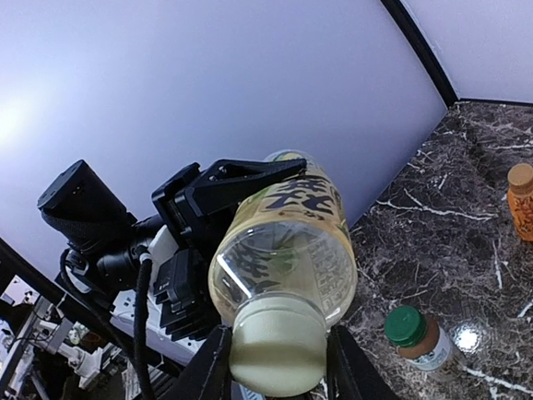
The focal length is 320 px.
Q: Measured from the camera, is the cap at pixel (277, 358) farther or closer than the small bottle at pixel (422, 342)?
A: Closer
Q: For the small bottle to end up at the cap at pixel (277, 358), does it shift right or left?
A: Left
